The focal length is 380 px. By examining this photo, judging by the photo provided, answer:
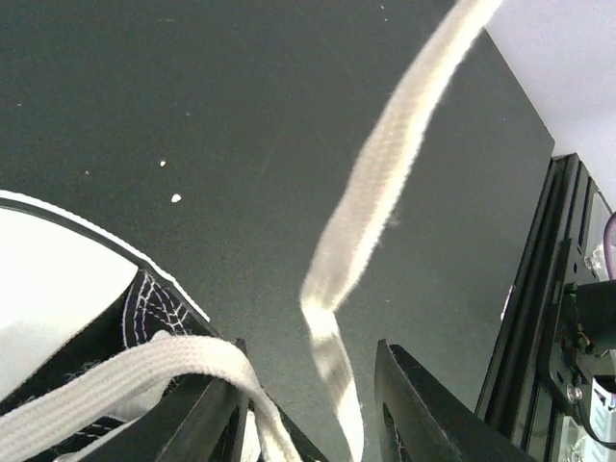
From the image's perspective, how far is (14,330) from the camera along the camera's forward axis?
92mm

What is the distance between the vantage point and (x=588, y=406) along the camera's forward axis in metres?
0.323

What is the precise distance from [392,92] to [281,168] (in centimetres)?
14.9

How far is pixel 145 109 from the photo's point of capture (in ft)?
0.577

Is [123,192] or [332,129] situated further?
[332,129]

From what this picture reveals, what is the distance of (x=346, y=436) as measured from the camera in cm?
18.9

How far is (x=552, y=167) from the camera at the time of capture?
21.11 inches

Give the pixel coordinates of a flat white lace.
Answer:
[372,201]

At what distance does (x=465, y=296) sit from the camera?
0.286 m

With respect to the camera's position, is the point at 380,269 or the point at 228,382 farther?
the point at 380,269

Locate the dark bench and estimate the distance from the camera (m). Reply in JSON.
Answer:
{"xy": [192, 95], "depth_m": 0.194}

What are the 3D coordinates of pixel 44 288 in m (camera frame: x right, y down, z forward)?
(-0.069, 0.014, 0.098)

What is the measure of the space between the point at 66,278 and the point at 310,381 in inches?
4.83

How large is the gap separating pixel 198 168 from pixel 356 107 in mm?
140

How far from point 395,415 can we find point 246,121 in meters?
0.174

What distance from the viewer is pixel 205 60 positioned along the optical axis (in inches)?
8.08

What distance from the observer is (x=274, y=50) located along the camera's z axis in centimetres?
24.1

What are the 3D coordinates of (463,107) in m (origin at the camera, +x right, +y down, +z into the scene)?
(0.158, -0.129, 0.384)

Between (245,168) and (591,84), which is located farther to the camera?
(591,84)
